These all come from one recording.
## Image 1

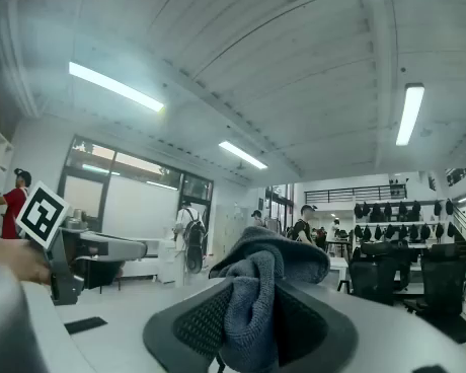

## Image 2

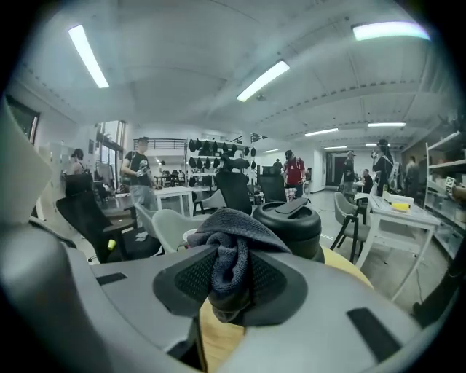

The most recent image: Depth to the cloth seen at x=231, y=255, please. 0.3 ft.
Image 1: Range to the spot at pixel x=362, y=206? 7.6 ft.
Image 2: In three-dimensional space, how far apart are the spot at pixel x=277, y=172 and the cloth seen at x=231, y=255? 6.2 ft.
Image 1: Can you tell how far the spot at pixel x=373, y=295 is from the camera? 2.7 ft.
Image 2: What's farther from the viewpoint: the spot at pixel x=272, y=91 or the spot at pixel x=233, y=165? The spot at pixel x=272, y=91.
